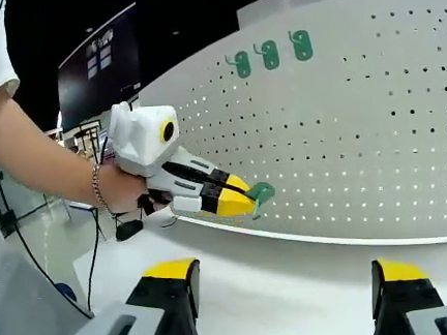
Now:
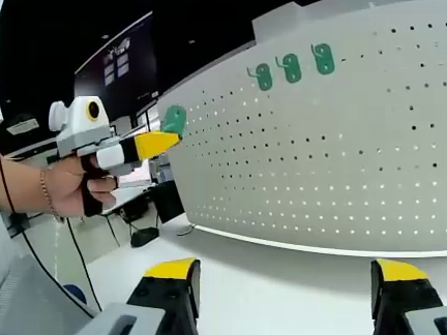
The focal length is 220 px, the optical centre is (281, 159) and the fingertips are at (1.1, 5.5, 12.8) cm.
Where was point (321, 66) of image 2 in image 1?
[299, 53]
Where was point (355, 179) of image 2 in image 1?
[335, 165]
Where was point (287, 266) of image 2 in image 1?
[270, 255]
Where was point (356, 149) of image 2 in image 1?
[337, 135]
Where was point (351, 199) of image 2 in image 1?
[331, 185]
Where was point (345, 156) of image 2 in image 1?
[326, 142]
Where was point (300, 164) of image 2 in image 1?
[282, 151]
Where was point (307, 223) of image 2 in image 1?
[288, 211]
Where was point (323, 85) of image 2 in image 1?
[302, 71]
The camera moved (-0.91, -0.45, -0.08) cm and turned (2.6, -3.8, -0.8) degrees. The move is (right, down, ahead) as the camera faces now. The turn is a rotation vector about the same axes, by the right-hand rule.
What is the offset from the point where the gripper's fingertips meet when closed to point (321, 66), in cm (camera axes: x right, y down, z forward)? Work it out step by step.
In image 1: (299, 53)
Lens distortion: too large to triangulate
Depth ≈ 28.3 cm
Right of the camera ≈ 5.5 cm
Down from the camera ≈ -13.0 cm
Offset = (right, down, depth) − fingertips = (5.5, -13.0, 28.3) − (1.1, 5.5, 12.8) = (4.4, -18.5, 15.5) cm
Would the fingertips close on that exact spot? no
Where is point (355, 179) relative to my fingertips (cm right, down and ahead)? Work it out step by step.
In image 1: (335, 165)
Lens distortion: small
Corrected for the turn = (335, 165) rotated by (-2.6, 3.8, 0.8) degrees = (351, 176)
Shift in x = 351 − 355 = -4 px, too small to triangulate
Depth ≈ 30.3 cm
Right of the camera ≈ 10.6 cm
Down from the camera ≈ 2.8 cm
Offset = (right, down, depth) − fingertips = (10.6, 2.8, 30.3) − (1.1, 5.5, 12.8) = (9.5, -2.7, 17.5) cm
Would the fingertips close on that exact spot? no
